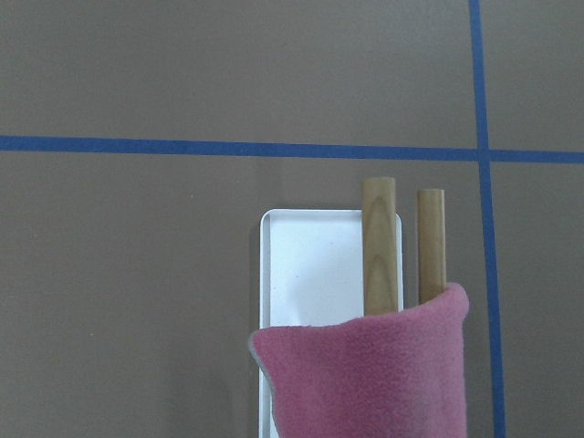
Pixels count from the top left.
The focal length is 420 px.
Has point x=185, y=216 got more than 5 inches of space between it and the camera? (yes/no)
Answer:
Yes.
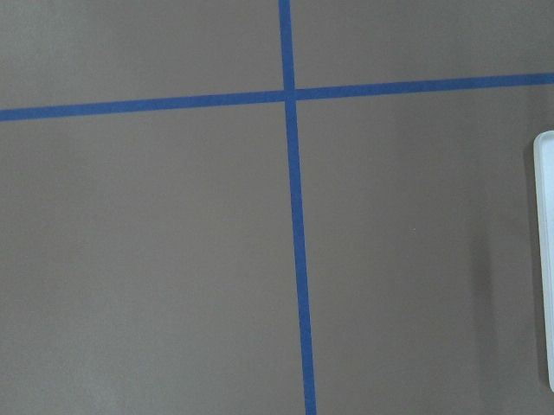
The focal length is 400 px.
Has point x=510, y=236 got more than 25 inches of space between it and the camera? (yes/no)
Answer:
No.
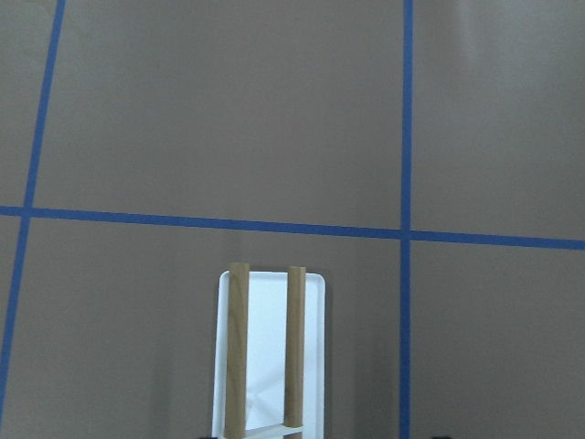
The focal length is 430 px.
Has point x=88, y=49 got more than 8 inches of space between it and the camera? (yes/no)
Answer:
Yes.
